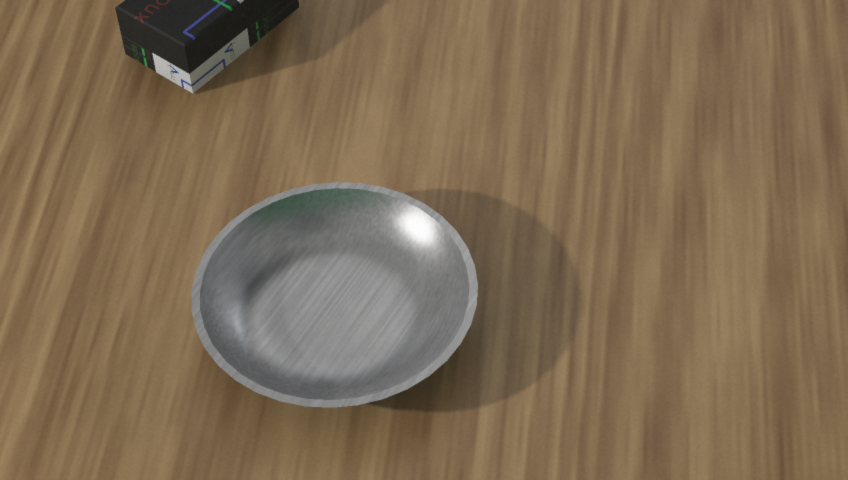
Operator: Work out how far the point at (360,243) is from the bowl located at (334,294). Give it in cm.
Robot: 2.5 cm
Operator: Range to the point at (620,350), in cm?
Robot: 54.1 cm
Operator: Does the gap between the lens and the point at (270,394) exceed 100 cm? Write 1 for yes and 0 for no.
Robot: 0
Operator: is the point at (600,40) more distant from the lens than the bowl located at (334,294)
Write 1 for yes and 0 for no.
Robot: 1
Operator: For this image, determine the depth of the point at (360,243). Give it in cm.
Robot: 56.8 cm
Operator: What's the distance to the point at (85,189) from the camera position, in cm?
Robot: 59.4 cm
